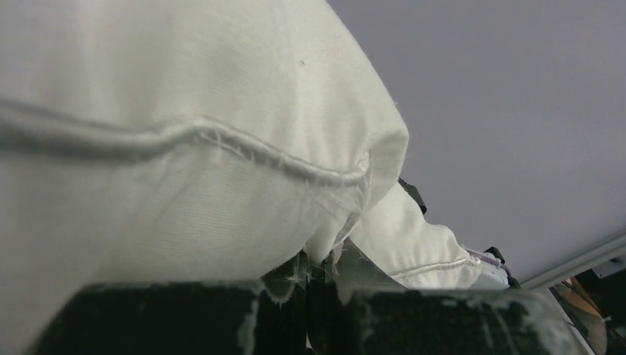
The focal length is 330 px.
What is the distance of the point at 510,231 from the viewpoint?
68.5 cm

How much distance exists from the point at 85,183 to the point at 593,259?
817 millimetres

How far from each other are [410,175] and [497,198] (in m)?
0.186

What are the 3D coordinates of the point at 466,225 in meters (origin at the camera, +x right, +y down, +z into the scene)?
(0.340, 0.107, 0.715)

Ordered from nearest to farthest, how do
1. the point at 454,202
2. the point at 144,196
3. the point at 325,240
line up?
1. the point at 144,196
2. the point at 325,240
3. the point at 454,202

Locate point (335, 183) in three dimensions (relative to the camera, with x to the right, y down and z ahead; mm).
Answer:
(7, 2, 103)

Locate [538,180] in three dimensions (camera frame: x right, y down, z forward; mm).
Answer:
(454, 5, 645)

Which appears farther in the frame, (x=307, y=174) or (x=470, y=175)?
(x=470, y=175)

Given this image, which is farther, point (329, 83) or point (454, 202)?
point (454, 202)

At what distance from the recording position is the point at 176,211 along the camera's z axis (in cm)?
8.6

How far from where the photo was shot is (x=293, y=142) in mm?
100

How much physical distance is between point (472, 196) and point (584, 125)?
0.238 metres

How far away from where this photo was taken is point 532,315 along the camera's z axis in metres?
0.031

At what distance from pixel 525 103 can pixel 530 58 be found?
0.083m

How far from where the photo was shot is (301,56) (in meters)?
0.107

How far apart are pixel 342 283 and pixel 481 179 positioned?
705 millimetres

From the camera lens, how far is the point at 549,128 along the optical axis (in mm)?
619

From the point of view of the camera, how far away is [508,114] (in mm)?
641

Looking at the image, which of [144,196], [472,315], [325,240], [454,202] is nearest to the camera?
[472,315]

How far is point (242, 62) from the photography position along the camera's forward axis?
99mm

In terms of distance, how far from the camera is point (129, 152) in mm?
81

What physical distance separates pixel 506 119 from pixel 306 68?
2.192 feet

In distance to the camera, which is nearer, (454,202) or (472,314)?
(472,314)
